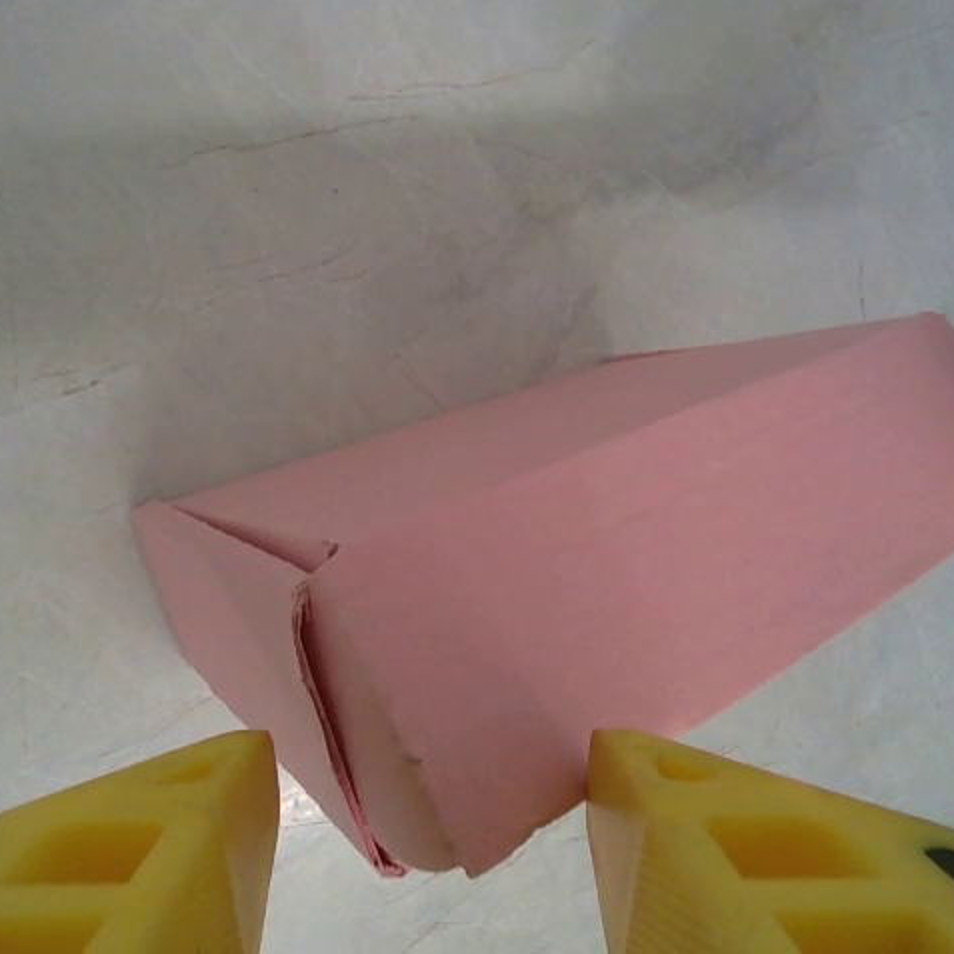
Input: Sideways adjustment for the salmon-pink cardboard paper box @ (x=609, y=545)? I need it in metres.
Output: Right 0.025 m.
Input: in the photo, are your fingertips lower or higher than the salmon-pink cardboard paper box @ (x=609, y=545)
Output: Lower.
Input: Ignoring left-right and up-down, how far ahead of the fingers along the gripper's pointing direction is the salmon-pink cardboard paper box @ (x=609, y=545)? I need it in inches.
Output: About 1.0 in.
